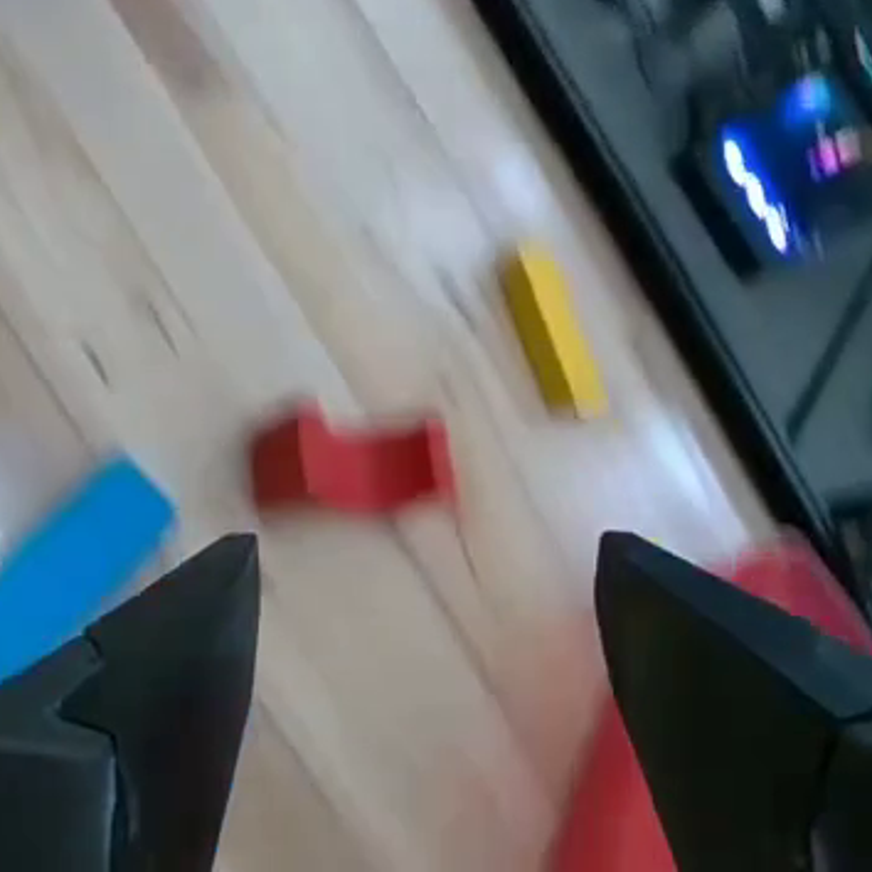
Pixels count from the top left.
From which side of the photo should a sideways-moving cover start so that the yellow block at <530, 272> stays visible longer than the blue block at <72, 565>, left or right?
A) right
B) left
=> B)
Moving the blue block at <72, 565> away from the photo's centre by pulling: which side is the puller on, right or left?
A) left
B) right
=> A)
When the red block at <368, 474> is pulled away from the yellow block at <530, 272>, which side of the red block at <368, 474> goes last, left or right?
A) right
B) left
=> A)
